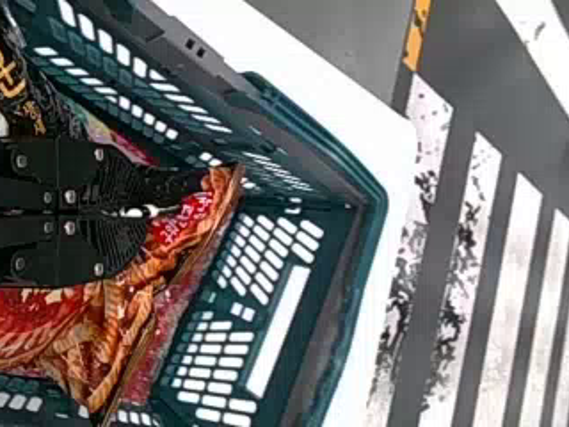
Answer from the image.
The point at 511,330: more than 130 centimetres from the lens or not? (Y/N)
Y

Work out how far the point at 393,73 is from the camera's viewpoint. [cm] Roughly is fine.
about 173 centimetres

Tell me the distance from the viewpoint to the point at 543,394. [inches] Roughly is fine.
about 140 inches

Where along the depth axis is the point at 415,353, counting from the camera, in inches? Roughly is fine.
about 81 inches

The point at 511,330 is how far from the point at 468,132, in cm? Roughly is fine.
about 163 centimetres

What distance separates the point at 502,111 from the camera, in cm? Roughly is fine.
about 258 centimetres

